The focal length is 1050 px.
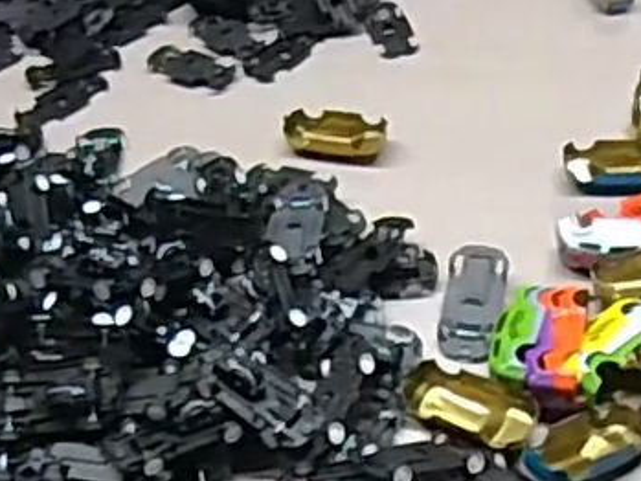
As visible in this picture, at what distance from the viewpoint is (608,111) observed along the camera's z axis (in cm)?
65.3

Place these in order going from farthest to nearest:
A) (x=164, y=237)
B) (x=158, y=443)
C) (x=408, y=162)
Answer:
(x=408, y=162) → (x=164, y=237) → (x=158, y=443)

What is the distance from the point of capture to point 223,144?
0.657 m

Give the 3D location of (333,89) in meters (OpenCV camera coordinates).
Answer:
(0.009, -0.101, 0.693)

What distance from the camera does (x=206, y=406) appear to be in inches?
18.93

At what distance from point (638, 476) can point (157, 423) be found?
8.60 inches

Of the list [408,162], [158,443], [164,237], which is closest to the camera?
[158,443]

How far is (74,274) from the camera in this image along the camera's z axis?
1.721ft

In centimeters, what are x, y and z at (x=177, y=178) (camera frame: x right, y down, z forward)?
(-8.3, -3.6, 61.1)

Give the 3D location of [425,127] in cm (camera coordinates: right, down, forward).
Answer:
(6.7, -7.2, 66.1)

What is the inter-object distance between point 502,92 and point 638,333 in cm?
24.1

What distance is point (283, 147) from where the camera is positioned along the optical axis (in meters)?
0.653

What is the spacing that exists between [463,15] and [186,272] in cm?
31.6

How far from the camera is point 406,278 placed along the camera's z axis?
562mm

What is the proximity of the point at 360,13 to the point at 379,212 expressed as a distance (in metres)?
0.209

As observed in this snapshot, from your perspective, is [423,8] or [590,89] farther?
[423,8]

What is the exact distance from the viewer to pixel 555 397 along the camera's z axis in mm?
482

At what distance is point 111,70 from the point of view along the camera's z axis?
73.5 centimetres

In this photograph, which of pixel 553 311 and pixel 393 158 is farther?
pixel 393 158

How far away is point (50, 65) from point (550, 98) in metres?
0.348

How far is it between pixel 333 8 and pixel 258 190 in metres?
0.208

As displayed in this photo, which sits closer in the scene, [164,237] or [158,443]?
[158,443]

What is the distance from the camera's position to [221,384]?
484 millimetres
